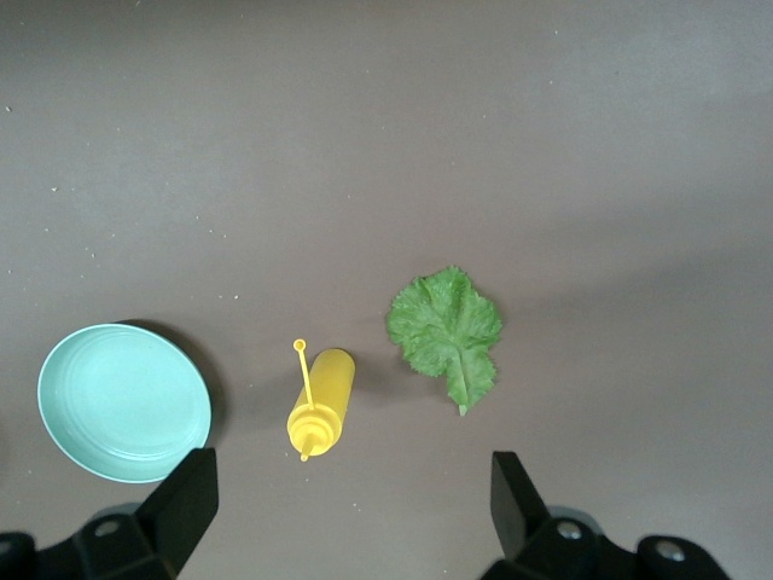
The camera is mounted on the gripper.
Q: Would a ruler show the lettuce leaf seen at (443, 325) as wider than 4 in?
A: yes
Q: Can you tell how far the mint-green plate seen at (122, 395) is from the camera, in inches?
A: Approximately 21.6 in.
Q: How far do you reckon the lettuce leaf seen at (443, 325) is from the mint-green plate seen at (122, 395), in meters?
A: I'd say 0.386 m.
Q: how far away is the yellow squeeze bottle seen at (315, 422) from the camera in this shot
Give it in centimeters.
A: Somewhere near 39.1 cm.
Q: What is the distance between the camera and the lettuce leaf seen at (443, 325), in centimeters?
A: It's roughly 51.3 cm from the lens.
